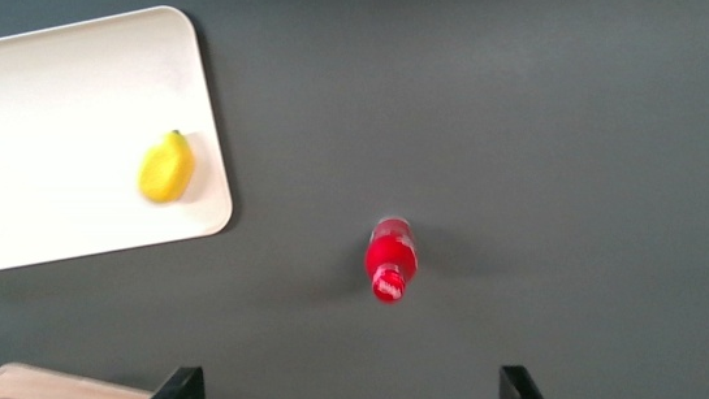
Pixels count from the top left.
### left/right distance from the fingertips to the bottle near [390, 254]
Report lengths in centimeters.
right by 2.0 centimeters

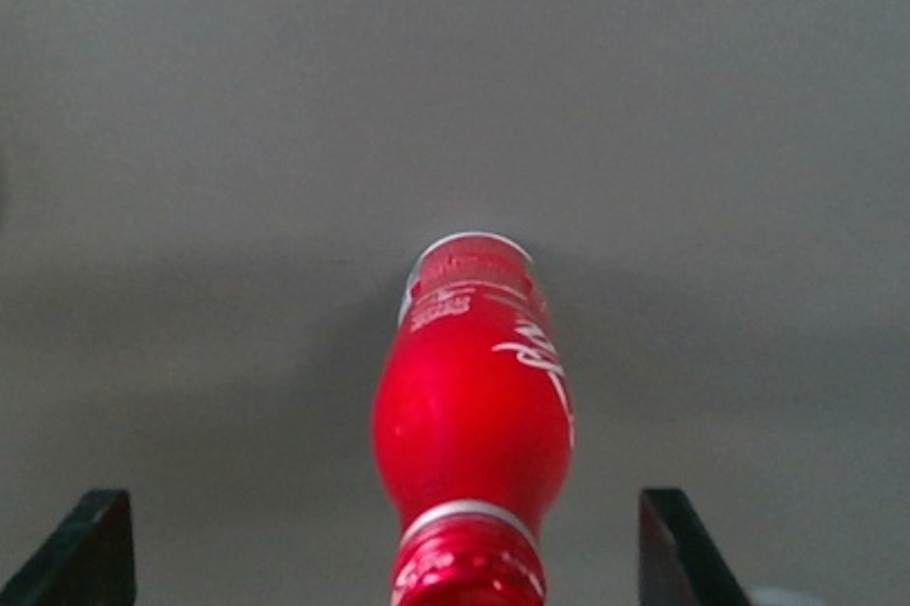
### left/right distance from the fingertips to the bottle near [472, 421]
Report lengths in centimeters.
right by 1.8 centimeters

